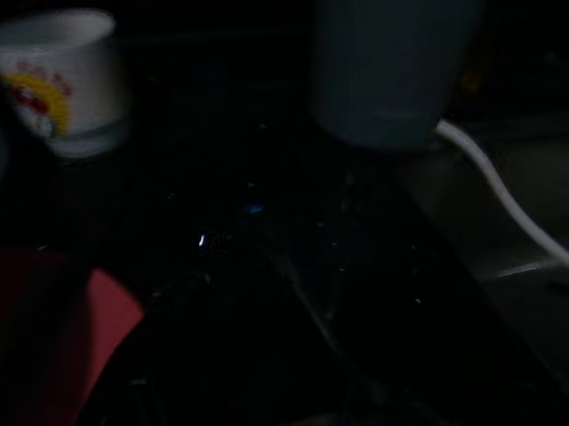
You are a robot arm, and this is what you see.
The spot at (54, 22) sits 0.25m from the camera.
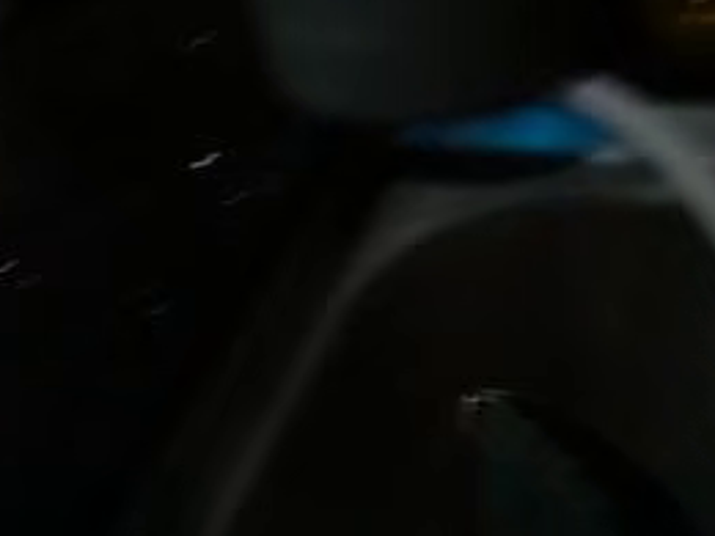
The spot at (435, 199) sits 0.37m from the camera.
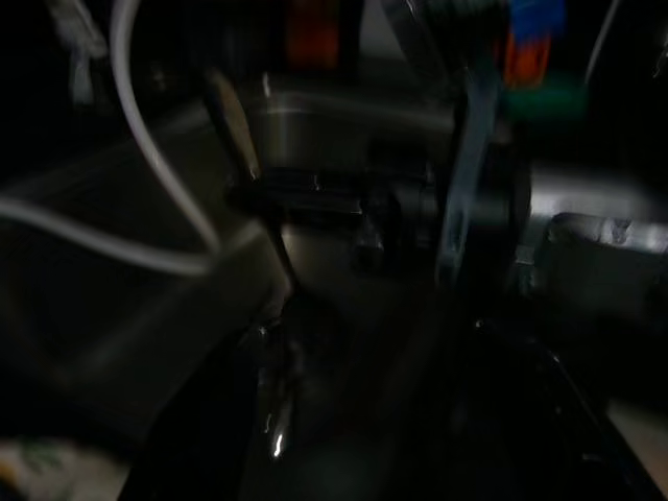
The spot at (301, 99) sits 0.57m from the camera.
